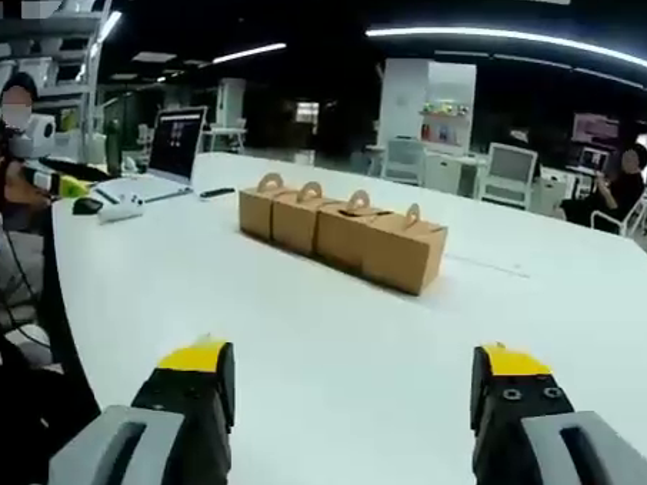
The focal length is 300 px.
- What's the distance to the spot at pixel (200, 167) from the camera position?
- 130 cm
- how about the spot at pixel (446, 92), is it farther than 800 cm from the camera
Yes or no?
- no
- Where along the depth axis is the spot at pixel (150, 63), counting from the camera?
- 451 cm
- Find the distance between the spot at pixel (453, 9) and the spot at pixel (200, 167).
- 333 cm
